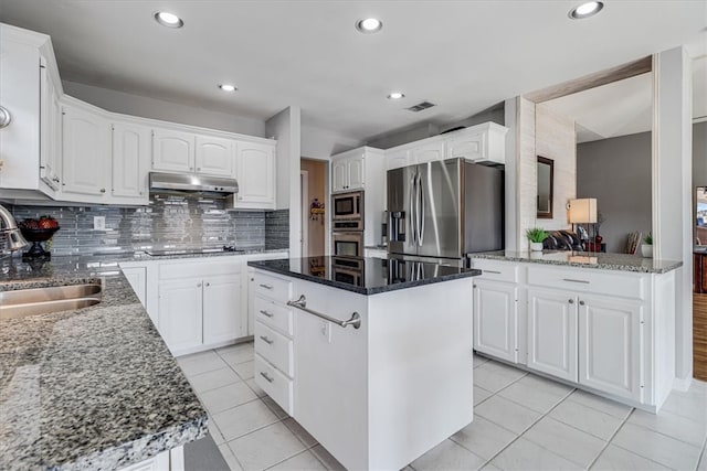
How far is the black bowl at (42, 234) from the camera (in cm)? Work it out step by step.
Endpoints: (20, 229), (59, 229)
Actual size ≈ 29.9 cm
Apparent size = 59 - 20 = 39 px
Focal length ≈ 340 px
Depth = focal length · actual size / apparent size = 340 · 29.9 / 39 = 260.7 cm
